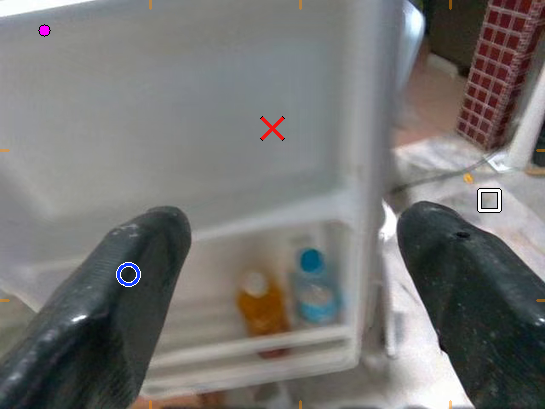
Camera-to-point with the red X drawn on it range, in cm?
~32.7 cm
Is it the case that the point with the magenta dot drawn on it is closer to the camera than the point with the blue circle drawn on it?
No
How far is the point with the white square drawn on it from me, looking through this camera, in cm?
~110.1 cm
